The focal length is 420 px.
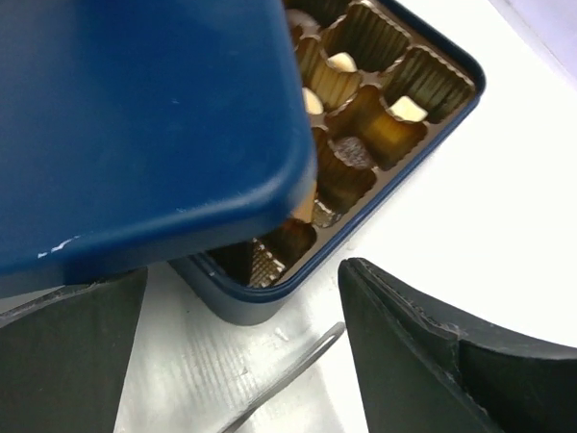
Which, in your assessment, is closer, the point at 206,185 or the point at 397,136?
the point at 206,185

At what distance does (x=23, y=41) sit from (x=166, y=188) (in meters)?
0.11

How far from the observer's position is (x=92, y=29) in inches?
5.99

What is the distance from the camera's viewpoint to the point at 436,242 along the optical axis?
24.9 centimetres

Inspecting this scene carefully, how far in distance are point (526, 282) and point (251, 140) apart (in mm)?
210

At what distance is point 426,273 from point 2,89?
0.22m

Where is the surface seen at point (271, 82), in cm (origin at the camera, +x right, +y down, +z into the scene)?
(-0.5, -3.8, 11.8)

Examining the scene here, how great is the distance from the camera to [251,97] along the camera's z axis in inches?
4.60

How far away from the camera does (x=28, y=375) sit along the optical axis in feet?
0.23

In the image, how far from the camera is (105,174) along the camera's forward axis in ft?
0.36

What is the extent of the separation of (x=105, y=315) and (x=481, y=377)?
89mm

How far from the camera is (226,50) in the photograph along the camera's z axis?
0.13 metres

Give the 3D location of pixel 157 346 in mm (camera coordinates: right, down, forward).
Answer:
(-63, 63, 196)

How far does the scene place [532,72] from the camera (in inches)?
12.82

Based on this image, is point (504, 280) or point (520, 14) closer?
point (504, 280)

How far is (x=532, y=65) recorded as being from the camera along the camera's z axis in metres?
0.33

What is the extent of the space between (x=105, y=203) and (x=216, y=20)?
0.249ft

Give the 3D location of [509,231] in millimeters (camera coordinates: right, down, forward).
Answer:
(131, 9, 262)

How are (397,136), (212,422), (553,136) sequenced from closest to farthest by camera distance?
(212,422)
(397,136)
(553,136)

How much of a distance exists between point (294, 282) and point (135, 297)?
0.06 m

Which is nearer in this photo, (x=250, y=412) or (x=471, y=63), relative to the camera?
(x=250, y=412)

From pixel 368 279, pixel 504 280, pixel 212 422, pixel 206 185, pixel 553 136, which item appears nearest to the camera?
pixel 206 185

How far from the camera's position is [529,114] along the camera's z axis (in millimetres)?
307
